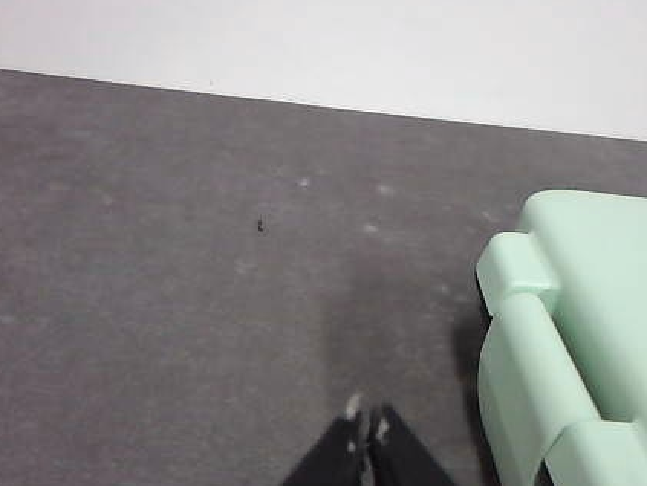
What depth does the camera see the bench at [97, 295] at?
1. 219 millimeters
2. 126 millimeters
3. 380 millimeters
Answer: 3. 380 millimeters
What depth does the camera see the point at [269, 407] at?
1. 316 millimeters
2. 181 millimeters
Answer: 1. 316 millimeters
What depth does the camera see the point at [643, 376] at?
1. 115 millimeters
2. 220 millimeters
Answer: 2. 220 millimeters
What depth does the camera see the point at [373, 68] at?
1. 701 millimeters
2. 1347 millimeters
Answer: 1. 701 millimeters
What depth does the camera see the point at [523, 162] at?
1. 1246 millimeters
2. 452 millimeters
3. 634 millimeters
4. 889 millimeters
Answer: 3. 634 millimeters
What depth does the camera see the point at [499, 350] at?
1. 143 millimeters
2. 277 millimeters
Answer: 2. 277 millimeters
